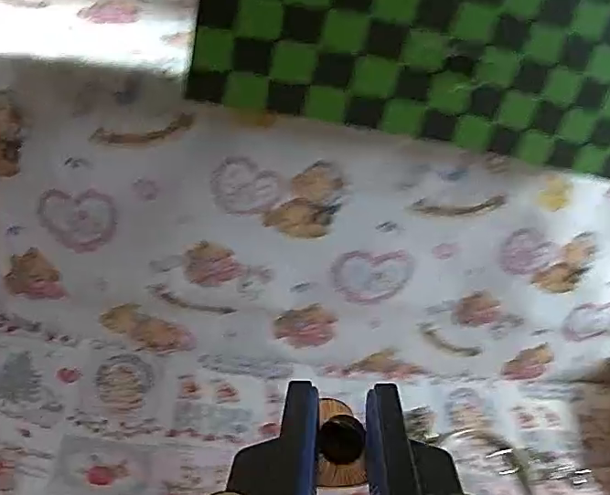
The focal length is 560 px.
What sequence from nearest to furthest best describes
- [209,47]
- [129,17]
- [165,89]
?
[209,47], [165,89], [129,17]

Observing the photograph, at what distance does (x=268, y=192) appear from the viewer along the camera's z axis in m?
0.216

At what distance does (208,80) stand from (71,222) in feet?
0.307

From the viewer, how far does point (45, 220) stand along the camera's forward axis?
0.219 metres

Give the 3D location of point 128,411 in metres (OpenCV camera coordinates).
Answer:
(-0.078, 0.071, 0.230)

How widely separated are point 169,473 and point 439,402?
0.139m

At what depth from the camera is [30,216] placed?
21.7cm

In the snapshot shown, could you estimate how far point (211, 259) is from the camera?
23.5cm

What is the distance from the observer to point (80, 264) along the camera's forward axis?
0.232 metres

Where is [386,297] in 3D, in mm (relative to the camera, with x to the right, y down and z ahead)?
(37, 23, 256)

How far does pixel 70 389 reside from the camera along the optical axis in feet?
0.765

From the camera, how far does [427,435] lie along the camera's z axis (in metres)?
0.252

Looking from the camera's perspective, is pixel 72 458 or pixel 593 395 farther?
pixel 593 395

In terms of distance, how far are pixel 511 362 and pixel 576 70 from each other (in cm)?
17.4

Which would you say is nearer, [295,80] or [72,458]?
[295,80]

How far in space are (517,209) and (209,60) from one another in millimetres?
142

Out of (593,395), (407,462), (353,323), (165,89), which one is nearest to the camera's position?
(407,462)

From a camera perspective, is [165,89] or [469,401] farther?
[469,401]

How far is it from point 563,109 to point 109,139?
16.5 cm

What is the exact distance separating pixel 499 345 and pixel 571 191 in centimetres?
9.6

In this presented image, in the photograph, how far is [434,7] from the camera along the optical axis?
0.156m

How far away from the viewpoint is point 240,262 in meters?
0.237

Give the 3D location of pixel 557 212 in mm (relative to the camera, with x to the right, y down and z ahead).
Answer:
(111, -16, 229)
